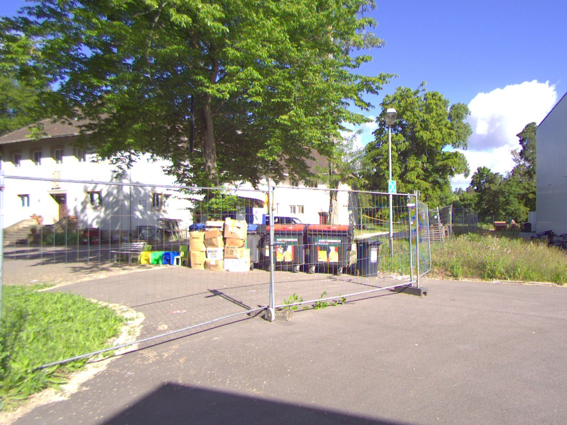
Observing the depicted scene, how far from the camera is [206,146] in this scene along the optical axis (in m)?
13.9

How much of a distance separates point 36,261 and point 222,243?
916 cm

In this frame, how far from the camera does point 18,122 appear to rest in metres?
36.4

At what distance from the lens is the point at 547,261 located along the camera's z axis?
33.2 feet

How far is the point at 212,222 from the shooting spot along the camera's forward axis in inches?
479

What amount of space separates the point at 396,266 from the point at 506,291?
3.65 m

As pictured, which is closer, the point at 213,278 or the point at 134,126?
the point at 213,278

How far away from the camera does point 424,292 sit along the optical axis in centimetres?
766

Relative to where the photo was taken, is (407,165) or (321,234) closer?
(321,234)

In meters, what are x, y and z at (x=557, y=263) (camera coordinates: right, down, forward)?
(7.34, 1.30, 9.63)

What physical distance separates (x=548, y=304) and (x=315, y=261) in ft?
19.8

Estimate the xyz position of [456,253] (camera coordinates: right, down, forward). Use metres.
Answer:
(5.29, 1.22, 11.25)

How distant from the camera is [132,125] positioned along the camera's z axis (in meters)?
11.3

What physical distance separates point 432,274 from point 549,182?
42365mm

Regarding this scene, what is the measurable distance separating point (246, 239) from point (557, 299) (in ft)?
27.4

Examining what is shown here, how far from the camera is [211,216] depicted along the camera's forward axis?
46.6 ft

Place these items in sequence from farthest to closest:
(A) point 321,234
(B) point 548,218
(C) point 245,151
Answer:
(B) point 548,218, (C) point 245,151, (A) point 321,234

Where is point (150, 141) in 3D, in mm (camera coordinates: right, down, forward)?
(-4847, -2492, 14302)

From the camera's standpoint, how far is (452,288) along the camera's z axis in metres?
8.37

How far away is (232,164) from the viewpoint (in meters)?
17.4

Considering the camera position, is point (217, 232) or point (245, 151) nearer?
point (217, 232)

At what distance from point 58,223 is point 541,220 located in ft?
172

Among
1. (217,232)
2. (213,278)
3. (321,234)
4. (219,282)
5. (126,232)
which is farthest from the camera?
(126,232)
